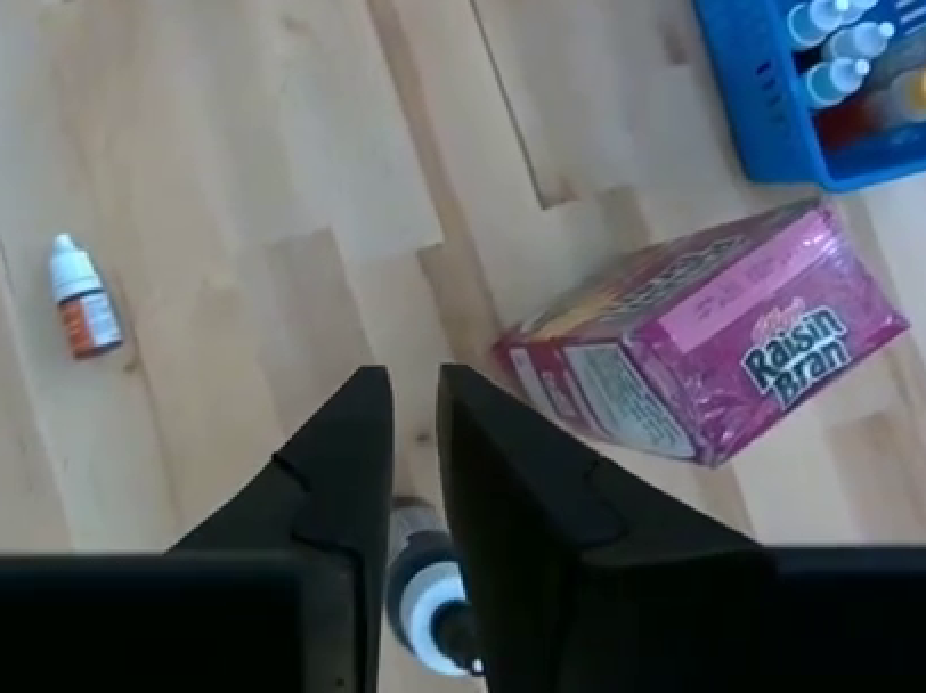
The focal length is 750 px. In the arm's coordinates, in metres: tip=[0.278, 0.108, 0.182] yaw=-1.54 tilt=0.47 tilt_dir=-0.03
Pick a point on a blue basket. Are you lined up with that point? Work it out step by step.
Blue basket: at (840, 10)
Spot straight below the gripper: (369, 379)
Offset right in the image ≈ 0.182 m
Offset up in the image ≈ 0.143 m
Image right, in the arm's axes = (cos(yaw), sin(yaw)) = (cos(-1.54), sin(-1.54)) = (0.031, -1.000)
Image up, in the arm's axes = (-sin(yaw), cos(yaw)) = (1.000, 0.031)
Move = offset right × image right + offset up × image up = 0.182 × (0.031, -1.000) + 0.143 × (1.000, 0.031) = (0.149, -0.178) m
Target = tip + move = (0.278, 0.108) + (0.149, -0.178) = (0.427, -0.070) m
Length of the move = √(0.149² + (-0.178)²) = 0.232 m
Lined up (within 0.02 m)? 0.232 ≥ 0.02, so no
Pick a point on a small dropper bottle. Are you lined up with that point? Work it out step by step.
Small dropper bottle: at (80, 299)
Spot straight below the gripper: (369, 379)
Offset right in the image ≈ -0.110 m
Offset up in the image ≈ 0.030 m
Image right, in the arm's axes = (cos(yaw), sin(yaw)) = (cos(-1.54), sin(-1.54)) = (0.031, -1.000)
Image up, in the arm's axes = (-sin(yaw), cos(yaw)) = (1.000, 0.031)
Move = offset right × image right + offset up × image up = -0.110 × (0.031, -1.000) + 0.030 × (1.000, 0.031) = (0.027, 0.111) m
Target = tip + move = (0.278, 0.108) + (0.027, 0.111) = (0.305, 0.219) m
Length of the move = √(0.027² + 0.111²) = 0.114 m
Lined up (within 0.02 m)? 0.114 ≥ 0.02, so no
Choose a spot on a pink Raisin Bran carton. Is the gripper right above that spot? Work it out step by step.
Pink Raisin Bran carton: at (705, 349)
Spot straight below the gripper: (369, 379)
Offset right in the image ≈ 0.079 m
Offset up in the image ≈ 0.011 m
Image right, in the arm's axes = (cos(yaw), sin(yaw)) = (cos(-1.54), sin(-1.54)) = (0.031, -1.000)
Image up, in the arm's axes = (-sin(yaw), cos(yaw)) = (1.000, 0.031)
Move = offset right × image right + offset up × image up = 0.079 × (0.031, -1.000) + 0.011 × (1.000, 0.031) = (0.013, -0.079) m
Target = tip + move = (0.278, 0.108) + (0.013, -0.079) = (0.291, 0.029) m
Length of the move = √(0.013² + (-0.079)²) = 0.080 m
Lined up (within 0.02 m)? 0.080 ≥ 0.02, so no
